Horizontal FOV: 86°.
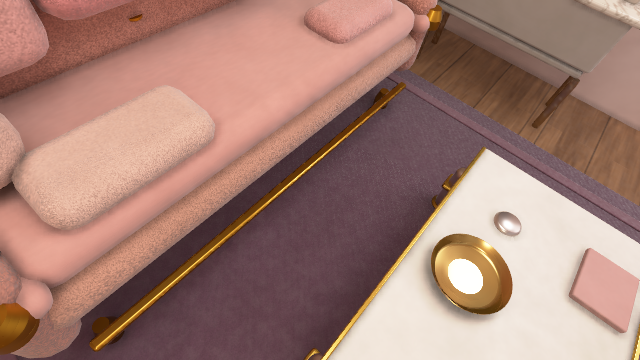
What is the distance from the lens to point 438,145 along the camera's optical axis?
2.276 meters

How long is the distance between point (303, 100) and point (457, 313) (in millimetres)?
989

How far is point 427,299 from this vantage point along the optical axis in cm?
122.6

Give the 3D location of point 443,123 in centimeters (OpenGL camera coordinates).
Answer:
(85.6, 39.2, -240.2)

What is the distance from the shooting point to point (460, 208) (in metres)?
1.468

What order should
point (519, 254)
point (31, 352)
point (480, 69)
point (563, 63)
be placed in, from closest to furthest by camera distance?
point (31, 352)
point (519, 254)
point (563, 63)
point (480, 69)

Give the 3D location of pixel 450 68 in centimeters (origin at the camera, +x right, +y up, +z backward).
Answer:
(105.5, 90.2, -280.2)

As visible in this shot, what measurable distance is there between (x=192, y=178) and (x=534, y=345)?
1287mm

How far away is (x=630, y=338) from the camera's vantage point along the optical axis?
123.6 cm

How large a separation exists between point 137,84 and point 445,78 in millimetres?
2242

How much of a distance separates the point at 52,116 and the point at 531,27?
2536mm

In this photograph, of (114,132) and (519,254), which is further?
(519,254)

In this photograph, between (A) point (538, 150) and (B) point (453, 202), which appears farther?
(A) point (538, 150)

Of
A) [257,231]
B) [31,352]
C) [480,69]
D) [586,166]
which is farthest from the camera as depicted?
[480,69]

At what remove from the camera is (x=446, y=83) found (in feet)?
8.804

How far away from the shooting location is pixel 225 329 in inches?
58.70

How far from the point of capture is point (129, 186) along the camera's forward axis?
98.5 centimetres

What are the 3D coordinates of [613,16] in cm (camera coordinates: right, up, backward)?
(157.6, 87.8, -186.0)

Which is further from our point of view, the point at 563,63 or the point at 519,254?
the point at 563,63

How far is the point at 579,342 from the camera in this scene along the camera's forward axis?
47.45 inches

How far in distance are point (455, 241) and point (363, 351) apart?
549 mm

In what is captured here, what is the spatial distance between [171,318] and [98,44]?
1136 mm

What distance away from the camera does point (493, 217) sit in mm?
1463
